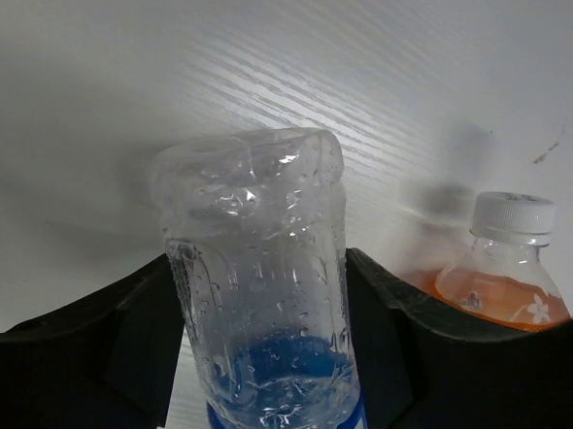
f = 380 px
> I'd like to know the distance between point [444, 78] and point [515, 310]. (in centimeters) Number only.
10.6
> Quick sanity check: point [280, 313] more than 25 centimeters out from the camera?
no
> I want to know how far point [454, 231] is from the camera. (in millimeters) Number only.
199
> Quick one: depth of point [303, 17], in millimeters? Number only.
151
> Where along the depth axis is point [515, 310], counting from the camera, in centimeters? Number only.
15.2
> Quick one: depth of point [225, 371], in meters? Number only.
0.129
